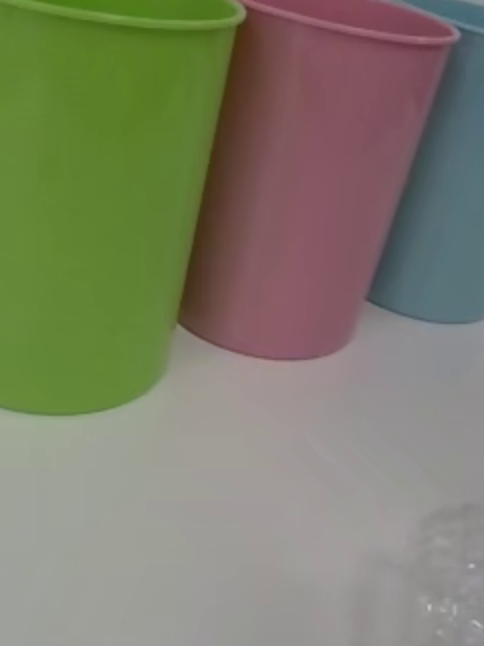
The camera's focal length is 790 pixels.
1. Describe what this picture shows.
Three bins, one green, one pink and one pale blue, stand in a row on a white surface, with a blurry clear, shiny object in the bottom right corner.
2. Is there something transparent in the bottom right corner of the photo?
Yes, a clear, shiny object
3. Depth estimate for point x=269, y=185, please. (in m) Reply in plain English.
Close to 0.481 metres.
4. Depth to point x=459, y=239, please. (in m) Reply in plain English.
Around 0.597 metres.
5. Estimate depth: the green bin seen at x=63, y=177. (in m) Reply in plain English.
About 0.373 metres.
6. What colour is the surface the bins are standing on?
White or light grey
